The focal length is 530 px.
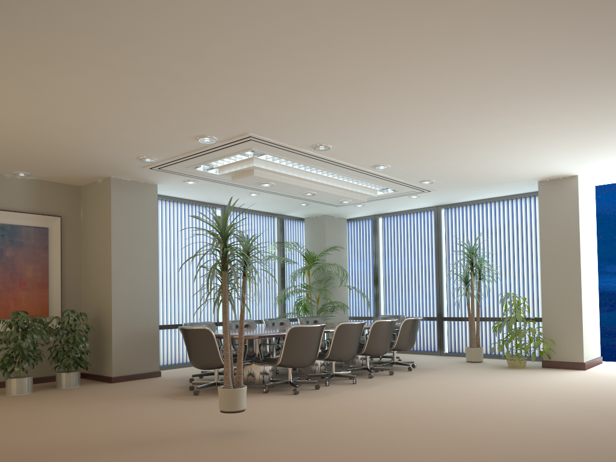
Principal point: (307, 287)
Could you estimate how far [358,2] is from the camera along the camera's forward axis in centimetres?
339

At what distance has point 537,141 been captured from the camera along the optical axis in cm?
648

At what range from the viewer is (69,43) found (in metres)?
3.85

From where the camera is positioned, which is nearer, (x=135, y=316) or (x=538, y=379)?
(x=538, y=379)

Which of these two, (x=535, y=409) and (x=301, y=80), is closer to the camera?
(x=301, y=80)

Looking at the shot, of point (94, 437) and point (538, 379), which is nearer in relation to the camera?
point (94, 437)

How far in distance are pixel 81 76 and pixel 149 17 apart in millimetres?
1216

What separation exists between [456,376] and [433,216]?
13.8 feet

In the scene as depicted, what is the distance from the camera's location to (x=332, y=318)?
38.4 ft

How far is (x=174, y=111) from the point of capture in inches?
207

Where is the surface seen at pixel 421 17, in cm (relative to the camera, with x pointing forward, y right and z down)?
(359, 77, -182)

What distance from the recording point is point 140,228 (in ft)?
26.8

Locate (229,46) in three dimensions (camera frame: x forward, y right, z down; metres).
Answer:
(3.93, -0.58, -1.79)

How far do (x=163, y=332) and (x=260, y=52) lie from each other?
624 centimetres

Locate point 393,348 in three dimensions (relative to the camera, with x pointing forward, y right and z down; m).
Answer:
(8.45, 1.36, 0.96)

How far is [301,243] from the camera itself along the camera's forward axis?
12.2 metres

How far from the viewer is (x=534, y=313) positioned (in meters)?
9.67

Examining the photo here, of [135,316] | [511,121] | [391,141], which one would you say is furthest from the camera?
[135,316]

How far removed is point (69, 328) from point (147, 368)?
132 cm

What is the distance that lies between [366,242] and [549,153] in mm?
5482

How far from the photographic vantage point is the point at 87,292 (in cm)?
827

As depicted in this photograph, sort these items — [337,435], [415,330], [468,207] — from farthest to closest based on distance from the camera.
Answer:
[468,207], [415,330], [337,435]

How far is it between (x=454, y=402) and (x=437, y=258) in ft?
17.6
